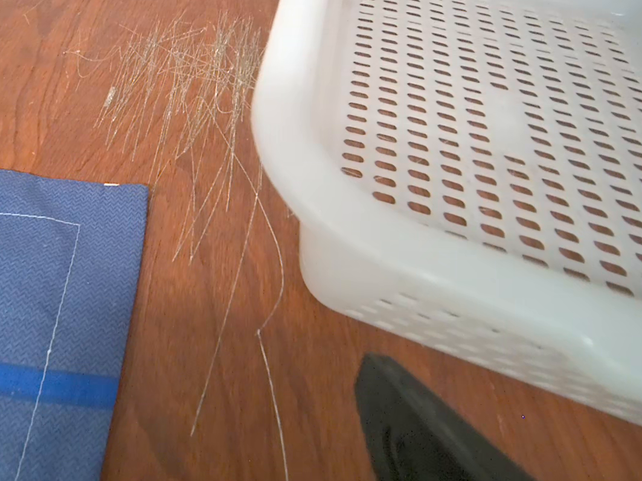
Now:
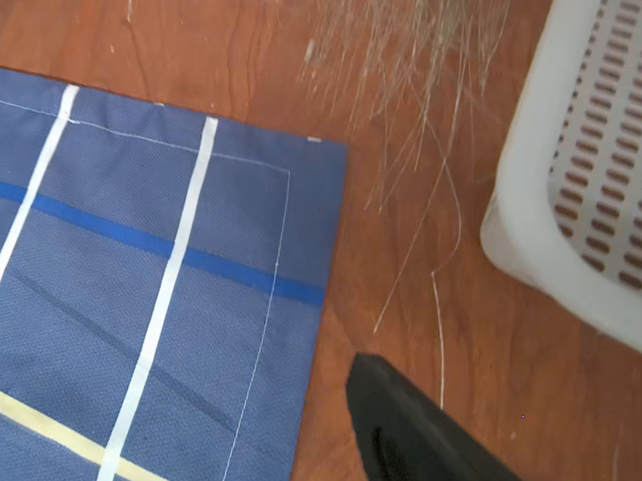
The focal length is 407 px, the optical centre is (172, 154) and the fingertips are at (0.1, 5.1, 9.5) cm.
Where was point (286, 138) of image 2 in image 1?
[78, 187]
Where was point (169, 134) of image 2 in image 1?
out of view
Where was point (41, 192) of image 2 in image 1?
out of view
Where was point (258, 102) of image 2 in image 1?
[48, 150]
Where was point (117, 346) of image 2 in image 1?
out of view
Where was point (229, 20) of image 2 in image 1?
[23, 71]
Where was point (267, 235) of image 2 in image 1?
[41, 312]
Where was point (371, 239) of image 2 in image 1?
[182, 299]
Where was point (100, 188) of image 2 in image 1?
out of view
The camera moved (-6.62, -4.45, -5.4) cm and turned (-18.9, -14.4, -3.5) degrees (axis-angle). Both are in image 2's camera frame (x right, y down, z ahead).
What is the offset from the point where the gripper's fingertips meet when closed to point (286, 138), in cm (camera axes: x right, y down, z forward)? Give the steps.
Same point in image 1: (78, 187)
Lens distortion: small
Without the rotation = (78, 187) rotated by (18.9, 14.4, 3.5) degrees = (184, 48)
Shift in x = 184 − 286 = -102 px
Pixels from centre = 184 − 172 = 12 px
Depth = (focal length × move right − pixels from centre × move ahead) / shift = (407 × (-6.62) − 12 × (-5.4)) / (-102) = (-2694.34 − (-64.8)) / (-102) = -2629.54 / (-102) = 25.8 cm
Right of the camera = (x − centre x) × depth / focal length = (286 − 172) × 25.8 / 407 = 7.2 cm
Down from the camera = (y − centre y) × depth / focal length = (138 − 154) × 25.8 / 407 = -1.0 cm
Offset = (right, down, depth) − fingertips = (7.2, -1.0, 25.8) − (0.1, 5.1, 9.5) = (7.1, -6.1, 16.3) cm
Between the fingers? no
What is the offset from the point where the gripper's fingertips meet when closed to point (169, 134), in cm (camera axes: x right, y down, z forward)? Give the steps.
Same point in image 1: out of view, so can't triangulate
Depth by eye ≈ 27.2 cm
Right of the camera = (x − centre x) × depth / focal length = (169 − 172) × 27.2 / 407 = -0.2 cm
Down from the camera = (y − centre y) × depth / focal length = (134 − 154) × 27.2 / 407 = -1.3 cm
Offset = (right, down, depth) − fingertips = (-0.2, -1.3, 27.2) − (0.1, 5.1, 9.5) = (-0.3, -6.4, 17.7) cm
Between the fingers? no
